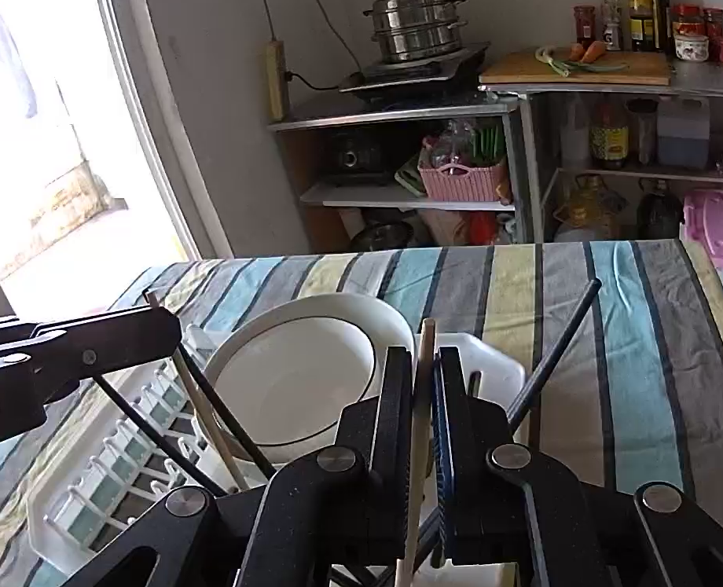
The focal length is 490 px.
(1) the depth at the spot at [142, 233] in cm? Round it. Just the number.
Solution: 283
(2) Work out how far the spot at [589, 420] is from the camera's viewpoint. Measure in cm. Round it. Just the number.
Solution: 30
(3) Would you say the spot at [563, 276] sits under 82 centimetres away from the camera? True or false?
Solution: True.
